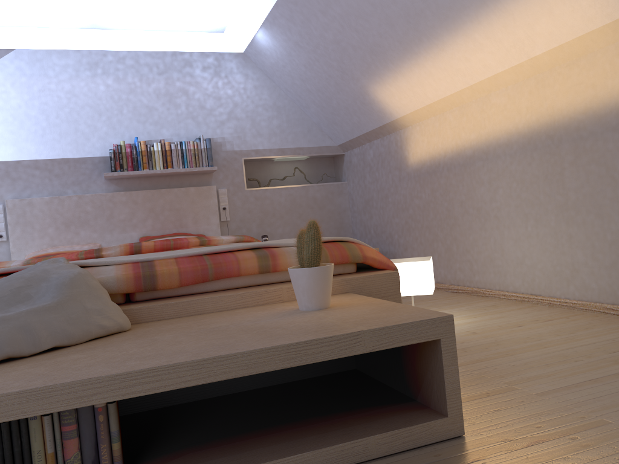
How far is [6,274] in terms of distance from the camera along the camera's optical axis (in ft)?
6.02

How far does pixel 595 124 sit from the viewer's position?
252cm

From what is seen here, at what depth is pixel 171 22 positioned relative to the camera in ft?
14.8

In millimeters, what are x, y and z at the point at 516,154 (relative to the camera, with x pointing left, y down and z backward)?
(-1172, -440, -3035)

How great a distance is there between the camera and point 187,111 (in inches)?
187

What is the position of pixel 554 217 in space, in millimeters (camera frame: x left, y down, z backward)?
(-1288, -75, -2817)

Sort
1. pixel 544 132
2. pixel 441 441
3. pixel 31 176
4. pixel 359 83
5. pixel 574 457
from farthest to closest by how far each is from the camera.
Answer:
pixel 31 176, pixel 359 83, pixel 544 132, pixel 441 441, pixel 574 457

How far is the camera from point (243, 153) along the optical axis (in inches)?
193

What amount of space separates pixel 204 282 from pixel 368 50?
240 centimetres

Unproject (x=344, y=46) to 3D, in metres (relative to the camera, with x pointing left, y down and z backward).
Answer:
(-0.25, -1.31, -3.79)

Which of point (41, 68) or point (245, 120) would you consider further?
point (245, 120)

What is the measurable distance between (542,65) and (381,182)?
1.98 metres

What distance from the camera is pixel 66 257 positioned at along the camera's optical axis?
339 cm

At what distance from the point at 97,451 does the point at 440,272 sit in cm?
309

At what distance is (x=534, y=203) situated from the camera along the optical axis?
2940mm

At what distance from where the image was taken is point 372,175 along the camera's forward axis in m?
4.75

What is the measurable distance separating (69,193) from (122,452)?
144 inches

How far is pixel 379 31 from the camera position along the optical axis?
134 inches

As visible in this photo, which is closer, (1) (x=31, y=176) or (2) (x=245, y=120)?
(1) (x=31, y=176)

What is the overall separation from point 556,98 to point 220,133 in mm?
2963

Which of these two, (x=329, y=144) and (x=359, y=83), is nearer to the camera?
(x=359, y=83)

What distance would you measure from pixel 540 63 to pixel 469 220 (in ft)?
3.59

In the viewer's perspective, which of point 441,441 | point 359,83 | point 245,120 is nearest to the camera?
point 441,441
